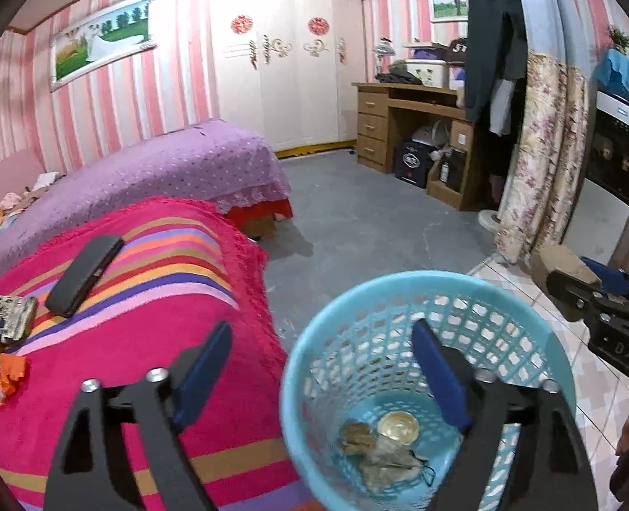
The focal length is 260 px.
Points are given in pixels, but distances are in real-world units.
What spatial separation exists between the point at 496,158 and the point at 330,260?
122.6 cm

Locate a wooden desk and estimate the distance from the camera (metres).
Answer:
(408,127), 1.737 metres

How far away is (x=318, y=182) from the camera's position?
1818mm

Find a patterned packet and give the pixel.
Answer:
[9,318]

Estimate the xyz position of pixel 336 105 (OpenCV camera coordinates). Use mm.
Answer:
(217, -1523, 2323)

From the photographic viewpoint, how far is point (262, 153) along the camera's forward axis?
94.3 centimetres

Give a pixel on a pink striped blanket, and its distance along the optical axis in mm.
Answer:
[151,323], 198 mm

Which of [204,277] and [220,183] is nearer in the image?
[204,277]

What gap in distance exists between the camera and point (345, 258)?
1.09 m

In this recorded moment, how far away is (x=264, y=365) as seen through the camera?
0.23m

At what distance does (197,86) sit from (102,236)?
2668mm

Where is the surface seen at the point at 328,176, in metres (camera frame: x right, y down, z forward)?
(0.109, -0.596, 1.912)

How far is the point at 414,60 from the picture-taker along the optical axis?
1.49 meters

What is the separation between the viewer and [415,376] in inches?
12.41

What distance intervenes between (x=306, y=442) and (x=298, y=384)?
0.143ft

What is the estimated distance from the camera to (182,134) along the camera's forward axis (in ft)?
4.94

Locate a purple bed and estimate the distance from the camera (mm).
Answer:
[173,168], 825 mm

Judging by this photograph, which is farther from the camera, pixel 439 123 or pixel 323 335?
pixel 439 123

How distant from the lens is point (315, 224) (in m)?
1.34

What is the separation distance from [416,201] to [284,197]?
905 mm

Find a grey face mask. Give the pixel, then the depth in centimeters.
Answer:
[386,465], 25.1 centimeters

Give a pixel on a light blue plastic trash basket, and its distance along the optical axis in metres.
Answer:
[425,281], 0.245 metres
